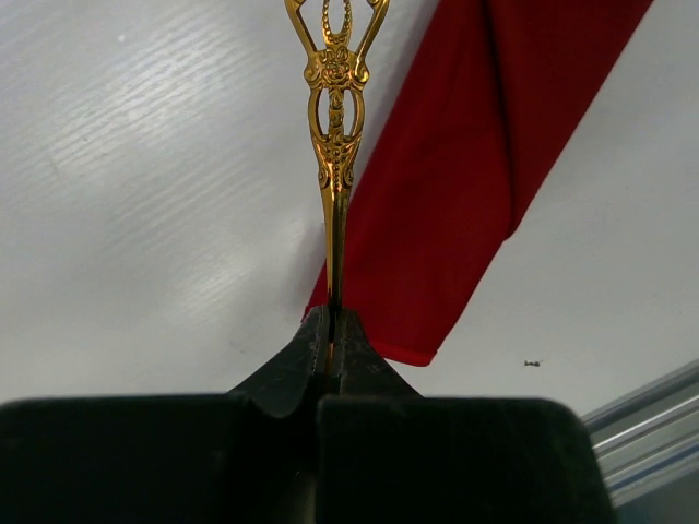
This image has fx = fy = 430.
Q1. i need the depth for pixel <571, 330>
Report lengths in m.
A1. 0.262 m

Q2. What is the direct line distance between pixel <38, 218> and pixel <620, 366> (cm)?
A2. 34.3 cm

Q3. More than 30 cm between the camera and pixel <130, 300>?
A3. nope

